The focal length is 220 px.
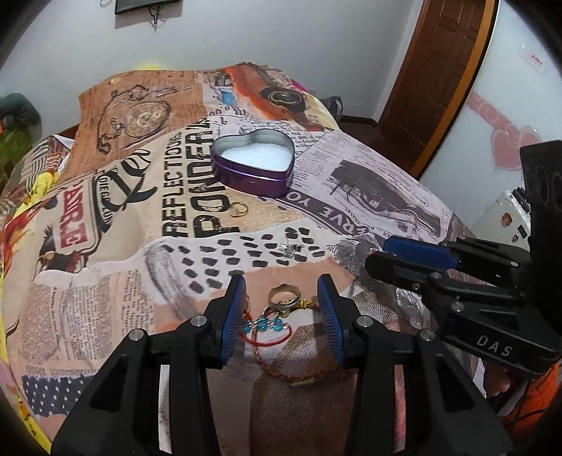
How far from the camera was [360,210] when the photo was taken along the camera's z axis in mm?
239

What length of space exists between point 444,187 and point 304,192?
115.5 cm

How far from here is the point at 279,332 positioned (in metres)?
0.12

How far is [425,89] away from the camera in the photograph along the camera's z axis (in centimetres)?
127.0

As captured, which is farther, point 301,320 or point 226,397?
point 301,320

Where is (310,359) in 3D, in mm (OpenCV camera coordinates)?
(17, 79, 109)

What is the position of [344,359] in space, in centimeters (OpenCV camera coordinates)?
(2.1, 4.5, 6.0)

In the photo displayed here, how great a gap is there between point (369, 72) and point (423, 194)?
1893mm

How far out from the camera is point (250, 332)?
12.1cm

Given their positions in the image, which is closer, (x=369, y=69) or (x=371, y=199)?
(x=371, y=199)

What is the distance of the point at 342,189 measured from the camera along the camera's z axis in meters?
0.25

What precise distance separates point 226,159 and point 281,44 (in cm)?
146.4

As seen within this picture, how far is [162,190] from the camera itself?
0.20 m

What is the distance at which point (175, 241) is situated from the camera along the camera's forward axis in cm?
16.1

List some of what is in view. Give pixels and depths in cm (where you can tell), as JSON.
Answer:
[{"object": "red cord bracelet", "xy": [278, 365]}, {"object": "small gold ring", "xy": [239, 210]}, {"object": "bedspread", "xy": [369, 186], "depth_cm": 26.7}, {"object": "wooden door", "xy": [439, 70]}, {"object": "purple heart-shaped tin", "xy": [254, 167], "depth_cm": 20.7}]

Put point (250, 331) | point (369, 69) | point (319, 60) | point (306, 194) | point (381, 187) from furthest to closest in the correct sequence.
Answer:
point (369, 69)
point (319, 60)
point (381, 187)
point (306, 194)
point (250, 331)

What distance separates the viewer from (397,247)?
144mm

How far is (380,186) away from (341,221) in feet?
0.35
